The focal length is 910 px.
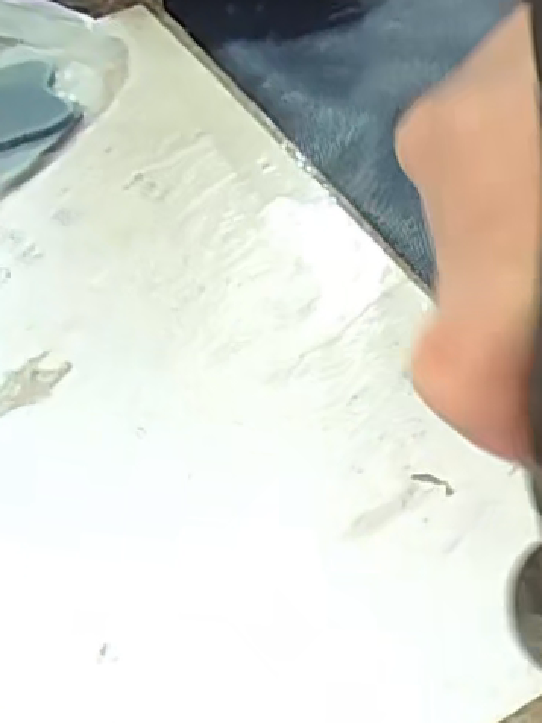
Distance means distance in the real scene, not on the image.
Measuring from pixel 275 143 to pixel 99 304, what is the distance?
9.9cm

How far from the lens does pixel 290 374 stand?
10.62 inches

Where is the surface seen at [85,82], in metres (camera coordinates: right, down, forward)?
(-0.081, -0.123, 0.409)

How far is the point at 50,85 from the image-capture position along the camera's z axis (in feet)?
1.367

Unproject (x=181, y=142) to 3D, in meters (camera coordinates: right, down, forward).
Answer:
(-0.035, -0.088, 0.368)

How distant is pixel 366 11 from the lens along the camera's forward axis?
44.1 centimetres

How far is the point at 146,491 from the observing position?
0.252 meters

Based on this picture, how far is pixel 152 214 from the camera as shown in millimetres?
341

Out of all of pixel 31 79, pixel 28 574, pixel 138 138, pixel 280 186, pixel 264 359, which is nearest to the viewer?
pixel 28 574

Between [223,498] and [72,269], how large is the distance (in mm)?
120

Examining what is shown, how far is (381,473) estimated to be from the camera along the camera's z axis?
0.240 meters

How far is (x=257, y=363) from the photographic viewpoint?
0.276 meters

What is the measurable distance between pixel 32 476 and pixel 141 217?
11.7 cm

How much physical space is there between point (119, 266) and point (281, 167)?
0.071 metres

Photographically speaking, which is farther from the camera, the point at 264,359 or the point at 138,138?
the point at 138,138

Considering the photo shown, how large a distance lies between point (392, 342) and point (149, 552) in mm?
93

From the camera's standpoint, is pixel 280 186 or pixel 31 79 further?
pixel 31 79

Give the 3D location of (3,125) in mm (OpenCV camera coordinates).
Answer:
(-109, -98, 386)

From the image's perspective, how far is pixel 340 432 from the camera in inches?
9.94

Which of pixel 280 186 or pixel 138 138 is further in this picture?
pixel 138 138

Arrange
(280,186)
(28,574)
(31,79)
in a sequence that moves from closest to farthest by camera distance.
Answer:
(28,574)
(280,186)
(31,79)

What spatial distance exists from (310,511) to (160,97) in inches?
9.01

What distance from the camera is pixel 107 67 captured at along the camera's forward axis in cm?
41.9
